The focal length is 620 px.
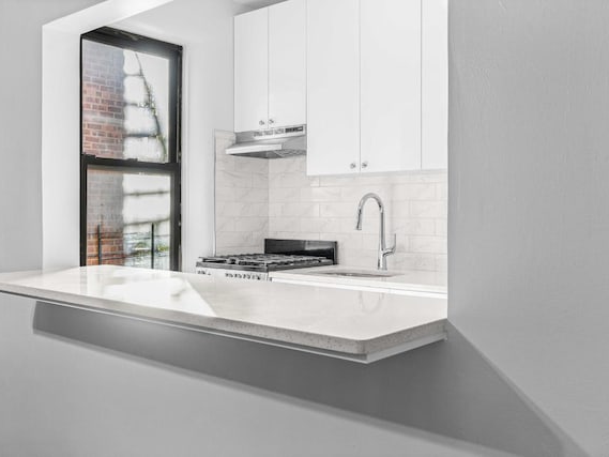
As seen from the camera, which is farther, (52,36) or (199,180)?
(199,180)

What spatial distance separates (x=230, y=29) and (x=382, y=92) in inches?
52.6

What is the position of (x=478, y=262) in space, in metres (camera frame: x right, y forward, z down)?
(0.38, 1.34, 0.07)

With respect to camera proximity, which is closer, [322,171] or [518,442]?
[518,442]

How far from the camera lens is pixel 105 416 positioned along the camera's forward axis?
7.55 ft

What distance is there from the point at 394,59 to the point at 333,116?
50 cm

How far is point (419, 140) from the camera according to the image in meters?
3.30

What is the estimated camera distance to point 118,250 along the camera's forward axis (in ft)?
12.0

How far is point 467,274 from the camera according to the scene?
136 centimetres

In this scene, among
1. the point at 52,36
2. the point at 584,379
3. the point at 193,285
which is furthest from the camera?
the point at 52,36

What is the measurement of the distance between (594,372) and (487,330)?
0.22 metres

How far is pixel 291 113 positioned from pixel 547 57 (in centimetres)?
274

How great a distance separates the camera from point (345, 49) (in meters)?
3.62

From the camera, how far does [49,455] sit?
8.46 feet

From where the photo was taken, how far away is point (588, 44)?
118cm

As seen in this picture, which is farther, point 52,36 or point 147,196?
point 147,196

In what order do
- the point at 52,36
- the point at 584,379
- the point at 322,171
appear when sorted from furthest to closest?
1. the point at 322,171
2. the point at 52,36
3. the point at 584,379

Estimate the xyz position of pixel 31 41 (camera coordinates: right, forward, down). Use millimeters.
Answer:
(-1167, 2636, -801)

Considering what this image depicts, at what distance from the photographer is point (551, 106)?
4.03ft

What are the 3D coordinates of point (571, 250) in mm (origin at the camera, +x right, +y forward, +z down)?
(520, 1208, 44)

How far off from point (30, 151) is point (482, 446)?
2.20 meters

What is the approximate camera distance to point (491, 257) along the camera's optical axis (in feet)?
4.32

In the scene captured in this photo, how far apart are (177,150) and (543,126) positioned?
304 centimetres
